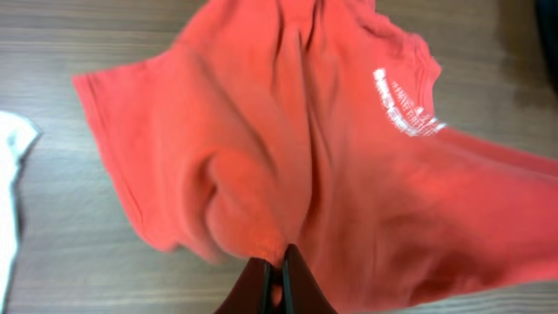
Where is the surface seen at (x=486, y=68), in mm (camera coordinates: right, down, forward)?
(292, -126, 395)

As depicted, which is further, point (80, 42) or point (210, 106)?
point (80, 42)

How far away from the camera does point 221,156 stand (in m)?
0.254

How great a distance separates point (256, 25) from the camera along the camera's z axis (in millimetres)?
301

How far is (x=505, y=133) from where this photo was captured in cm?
39.1

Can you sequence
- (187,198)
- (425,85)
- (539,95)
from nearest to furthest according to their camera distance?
1. (187,198)
2. (425,85)
3. (539,95)

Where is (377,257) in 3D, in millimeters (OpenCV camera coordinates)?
(101, 103, 290)

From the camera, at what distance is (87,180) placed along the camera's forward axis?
28.5 cm

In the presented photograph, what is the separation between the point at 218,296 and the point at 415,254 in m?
0.211

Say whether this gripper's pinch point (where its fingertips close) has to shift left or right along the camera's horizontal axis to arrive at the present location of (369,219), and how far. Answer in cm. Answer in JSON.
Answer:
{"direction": "right", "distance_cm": 9.5}

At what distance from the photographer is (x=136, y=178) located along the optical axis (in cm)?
28.2

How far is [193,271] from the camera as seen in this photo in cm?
29.7

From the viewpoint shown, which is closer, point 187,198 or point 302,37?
point 187,198

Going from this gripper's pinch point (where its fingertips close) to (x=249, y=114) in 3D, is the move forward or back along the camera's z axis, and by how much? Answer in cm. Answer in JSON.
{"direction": "forward", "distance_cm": 18.3}

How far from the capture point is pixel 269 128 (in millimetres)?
279

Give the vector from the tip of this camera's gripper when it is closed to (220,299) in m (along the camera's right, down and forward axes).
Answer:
(-0.062, 0.117, 0.204)

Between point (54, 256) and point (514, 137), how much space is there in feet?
1.894

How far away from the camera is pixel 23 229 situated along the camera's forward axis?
10.64 inches

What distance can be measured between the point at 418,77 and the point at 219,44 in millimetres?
247

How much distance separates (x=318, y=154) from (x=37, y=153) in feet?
0.922

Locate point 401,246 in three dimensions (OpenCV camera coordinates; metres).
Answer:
(0.126, 0.092, 0.292)

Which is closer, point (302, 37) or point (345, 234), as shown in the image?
point (345, 234)

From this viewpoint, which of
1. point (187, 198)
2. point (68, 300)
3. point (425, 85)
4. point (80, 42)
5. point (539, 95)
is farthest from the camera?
point (539, 95)

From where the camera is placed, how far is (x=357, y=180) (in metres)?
0.304

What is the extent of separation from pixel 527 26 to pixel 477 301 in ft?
1.314

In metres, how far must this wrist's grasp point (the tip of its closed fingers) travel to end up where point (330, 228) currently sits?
0.202

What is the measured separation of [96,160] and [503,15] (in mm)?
571
